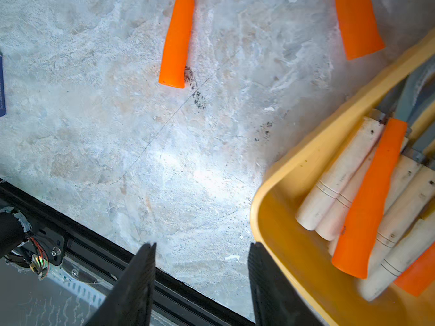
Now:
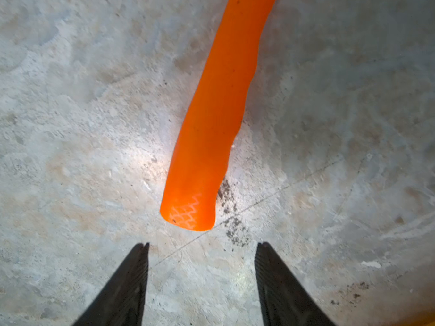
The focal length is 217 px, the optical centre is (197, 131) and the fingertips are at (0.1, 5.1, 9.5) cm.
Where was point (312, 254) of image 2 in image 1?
[238, 107]
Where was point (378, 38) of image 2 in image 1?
out of view
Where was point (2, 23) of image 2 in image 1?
[91, 6]
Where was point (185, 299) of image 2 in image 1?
[177, 152]
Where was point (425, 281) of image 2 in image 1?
[299, 115]
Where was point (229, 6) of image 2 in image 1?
out of view
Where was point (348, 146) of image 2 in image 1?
[242, 41]
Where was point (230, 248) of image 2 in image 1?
[197, 111]
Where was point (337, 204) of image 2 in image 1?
[244, 74]
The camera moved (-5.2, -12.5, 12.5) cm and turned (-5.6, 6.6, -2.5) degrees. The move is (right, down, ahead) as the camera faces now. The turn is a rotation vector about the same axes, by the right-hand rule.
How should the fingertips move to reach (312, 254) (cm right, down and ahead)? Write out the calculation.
Match in image 1: (238, 107)
Lens distortion: small
With the camera's turn undone = (238, 107) rotated by (5.6, -6.6, 2.5) degrees = (214, 87)
Disparity in y = 87 - 254 = -167 px
Pixels from centre = 87 - 131 = -44 px
Depth = (focal length · move down - pixels from centre · move ahead) / disparity = (217 · (-12.5) - (-44) · 12.5) / (-167) = (-2712.5 - (-550)) / (-167) = -2162.5 / (-167) = 12.9 cm
Right of the camera ≈ 6.8 cm
Down from the camera ≈ 6.8 cm
Offset = (right, down, depth) - fingertips = (6.8, 6.8, 12.9) - (0.1, 5.1, 9.5) = (6.7, 1.7, 3.4) cm
Between the fingers? no
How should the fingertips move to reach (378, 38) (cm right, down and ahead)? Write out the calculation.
Match in image 1: out of view, so can't triangulate
Estimated depth ≈ 9.8 cm
Right of the camera ≈ 8.2 cm
Down from the camera ≈ -3.9 cm
Offset = (right, down, depth) - fingertips = (8.2, -3.9, 9.8) - (0.1, 5.1, 9.5) = (8.1, -9.0, 0.3) cm
Between the fingers? no
